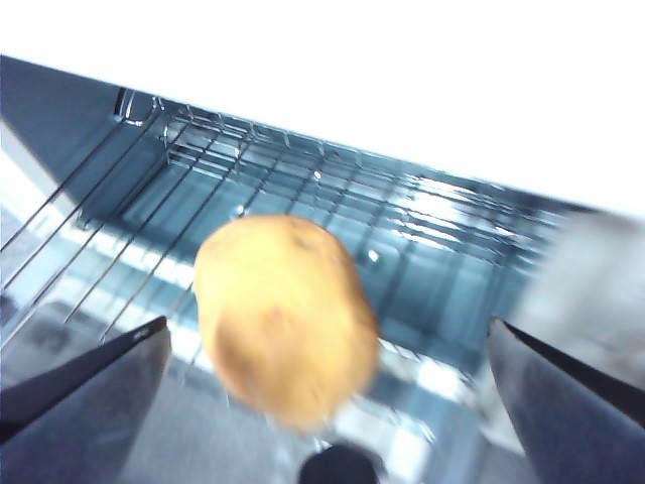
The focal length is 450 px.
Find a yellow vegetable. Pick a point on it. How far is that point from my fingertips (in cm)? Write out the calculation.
Where the fingertips would meet: pixel (330, 328), depth ≈ 13.4 cm
Yellow vegetable: pixel (287, 323), depth ≈ 14.4 cm
Forward = object depth - fingertip depth = 14.4 - 13.4 = 1.0 cm
Right of the fingertips ≈ -1.3 cm
Down from the fingertips ≈ 0.0 cm
Straight-line distance = √(forward² + right² + down²) = √(1.0² + (-1.3)² + 0.0²) = 1.6 cm
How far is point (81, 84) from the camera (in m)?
0.274
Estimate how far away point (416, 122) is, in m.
0.094
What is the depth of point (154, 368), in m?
0.119
